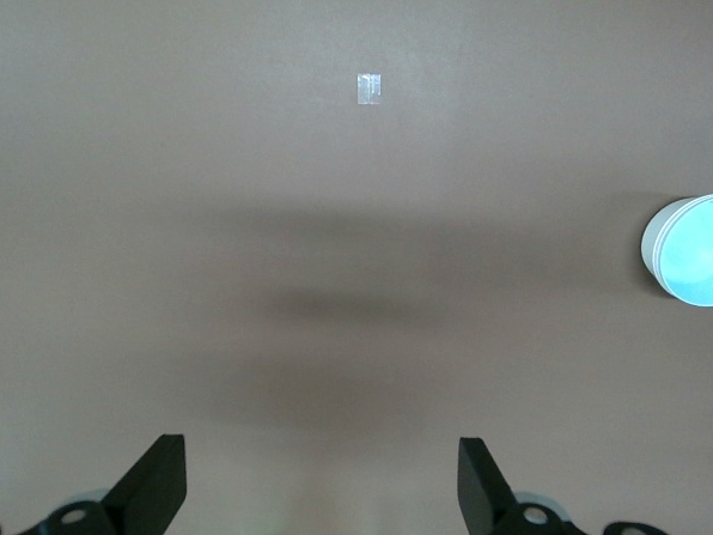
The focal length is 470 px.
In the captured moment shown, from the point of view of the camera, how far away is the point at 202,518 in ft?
2.191

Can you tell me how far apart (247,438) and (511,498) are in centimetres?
57.0

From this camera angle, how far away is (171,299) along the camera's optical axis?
570 millimetres

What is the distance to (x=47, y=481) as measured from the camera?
0.658 meters

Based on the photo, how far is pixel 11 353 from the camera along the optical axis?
59.9 centimetres

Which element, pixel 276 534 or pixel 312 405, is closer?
pixel 312 405

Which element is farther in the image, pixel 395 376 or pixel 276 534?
pixel 276 534

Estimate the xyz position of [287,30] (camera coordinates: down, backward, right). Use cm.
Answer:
(-24.7, -48.1, -7.2)

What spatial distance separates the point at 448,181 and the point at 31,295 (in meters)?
0.529

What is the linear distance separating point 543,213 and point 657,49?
19.6 cm

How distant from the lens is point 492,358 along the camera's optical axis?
0.581 m

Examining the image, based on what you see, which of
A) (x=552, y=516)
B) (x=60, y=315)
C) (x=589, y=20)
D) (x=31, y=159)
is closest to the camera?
(x=552, y=516)

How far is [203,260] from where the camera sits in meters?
0.555

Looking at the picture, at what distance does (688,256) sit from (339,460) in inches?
19.65

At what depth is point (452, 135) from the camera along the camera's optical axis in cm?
50.7

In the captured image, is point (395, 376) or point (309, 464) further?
point (309, 464)

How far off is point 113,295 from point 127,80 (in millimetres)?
253

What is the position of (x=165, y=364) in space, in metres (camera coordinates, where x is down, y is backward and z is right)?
(0.126, -0.596, -0.247)

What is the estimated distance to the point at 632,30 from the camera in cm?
47.3

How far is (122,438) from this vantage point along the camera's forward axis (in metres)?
0.632

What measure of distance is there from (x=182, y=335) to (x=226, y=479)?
22.4cm

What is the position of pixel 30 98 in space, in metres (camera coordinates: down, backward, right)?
(-0.187, -0.506, -0.360)

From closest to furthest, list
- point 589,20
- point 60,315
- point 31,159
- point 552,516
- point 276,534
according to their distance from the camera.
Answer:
1. point 552,516
2. point 589,20
3. point 31,159
4. point 60,315
5. point 276,534
